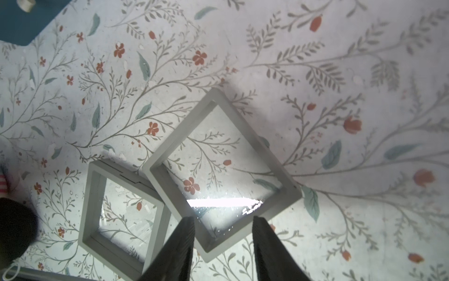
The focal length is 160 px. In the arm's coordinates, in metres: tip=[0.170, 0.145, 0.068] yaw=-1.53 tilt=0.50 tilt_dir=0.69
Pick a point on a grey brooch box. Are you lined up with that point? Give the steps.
Grey brooch box: at (211, 246)
Going straight down, the gripper lands at: (243, 188)
Error right in the image ≈ -0.029 m
Error up in the image ≈ -0.054 m
Image right, in the arm's axes = (cos(yaw), sin(yaw)) = (cos(-1.53), sin(-1.53)) = (0.041, -0.999)
Image up, in the arm's axes = (-sin(yaw), cos(yaw)) = (0.999, 0.041)
Move = error right * image right + error up * image up = -0.029 * (0.041, -0.999) + (-0.054) * (0.999, 0.041) = (-0.055, 0.027) m
New position = tip + move = (0.170, 0.145) + (-0.055, 0.027) = (0.115, 0.172) m
Distance to move = sqrt((-0.055)^2 + 0.027^2) = 0.061 m
Lined up (within 0.02 m)? 0.061 >= 0.02, so no
